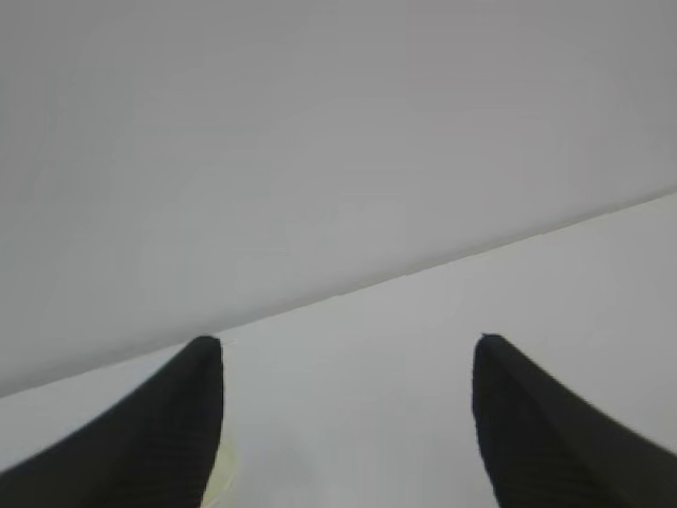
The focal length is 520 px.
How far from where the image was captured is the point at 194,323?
548 millimetres

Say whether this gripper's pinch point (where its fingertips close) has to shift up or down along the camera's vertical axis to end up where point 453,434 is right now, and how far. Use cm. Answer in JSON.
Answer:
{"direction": "down", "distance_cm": 11.8}

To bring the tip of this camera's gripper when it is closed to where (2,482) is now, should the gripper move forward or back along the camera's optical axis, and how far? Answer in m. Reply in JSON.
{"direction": "back", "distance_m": 0.054}

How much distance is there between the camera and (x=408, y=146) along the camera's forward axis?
0.55m

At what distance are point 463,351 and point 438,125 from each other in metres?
0.23

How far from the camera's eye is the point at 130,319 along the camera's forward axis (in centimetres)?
51.8

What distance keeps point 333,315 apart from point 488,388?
453mm

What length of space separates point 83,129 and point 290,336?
0.874ft

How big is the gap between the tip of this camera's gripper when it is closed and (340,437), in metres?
0.31

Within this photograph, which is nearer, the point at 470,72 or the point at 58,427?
the point at 58,427

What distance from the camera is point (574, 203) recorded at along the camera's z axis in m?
0.69

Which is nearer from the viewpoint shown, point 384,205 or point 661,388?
point 661,388

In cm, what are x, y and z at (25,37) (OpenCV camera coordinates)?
(-22.0, -14.0, 37.0)

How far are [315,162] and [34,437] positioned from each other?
0.34 metres

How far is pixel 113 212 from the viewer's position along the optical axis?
45.8 centimetres

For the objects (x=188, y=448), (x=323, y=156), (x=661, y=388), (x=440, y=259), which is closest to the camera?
(x=188, y=448)

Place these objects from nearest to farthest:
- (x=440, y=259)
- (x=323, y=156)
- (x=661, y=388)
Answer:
(x=661, y=388) → (x=323, y=156) → (x=440, y=259)

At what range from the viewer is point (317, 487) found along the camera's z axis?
367 mm

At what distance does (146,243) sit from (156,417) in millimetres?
427

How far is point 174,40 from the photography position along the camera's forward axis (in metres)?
0.41

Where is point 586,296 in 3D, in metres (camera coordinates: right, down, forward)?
(0.258, 0.063, 0.546)

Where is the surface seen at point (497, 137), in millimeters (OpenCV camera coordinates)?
(178, -112, 585)

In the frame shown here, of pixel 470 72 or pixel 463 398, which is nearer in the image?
pixel 463 398

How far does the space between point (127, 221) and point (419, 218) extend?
0.31 metres

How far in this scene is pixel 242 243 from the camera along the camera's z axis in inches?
20.65

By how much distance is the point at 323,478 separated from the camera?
14.63 inches

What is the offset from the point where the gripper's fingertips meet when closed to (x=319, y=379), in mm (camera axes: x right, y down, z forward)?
(-19, 96, 346)
